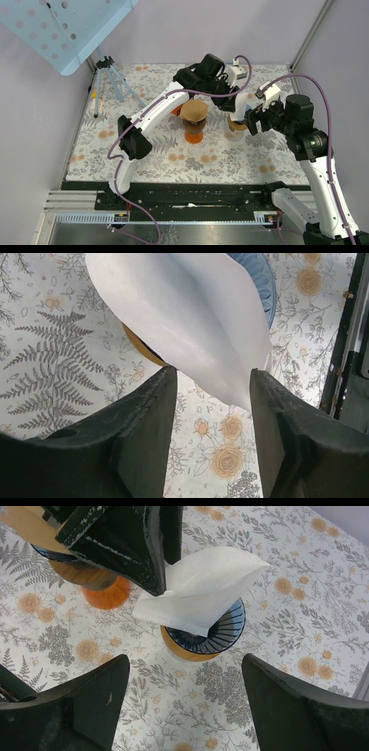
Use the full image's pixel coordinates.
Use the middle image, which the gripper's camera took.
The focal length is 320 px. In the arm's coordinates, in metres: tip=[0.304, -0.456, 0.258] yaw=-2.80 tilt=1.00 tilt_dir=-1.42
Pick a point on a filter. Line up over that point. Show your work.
Filter: pixel (176, 289)
Where the gripper would land: (207, 376)
Offset right in the image ≈ -0.017 m
Offset up in the image ≈ 0.041 m
Image right, in the arm's axes = (cos(yaw), sin(yaw)) = (cos(-2.80), sin(-2.80)) = (-0.942, -0.335)
Image up, in the arm's axes = (-sin(yaw), cos(yaw)) = (0.335, -0.942)
Move = offset right × image right + offset up × image up = -0.017 × (-0.942, -0.335) + 0.041 × (0.335, -0.942) = (0.030, -0.033) m
Target = tip + move = (0.304, -0.456) + (0.030, -0.033) = (0.334, -0.489) m
Distance to move = √(0.030² + (-0.033)²) = 0.045 m
Lined up before the move (within 0.02 m)? 0.045 ≥ 0.02, so no
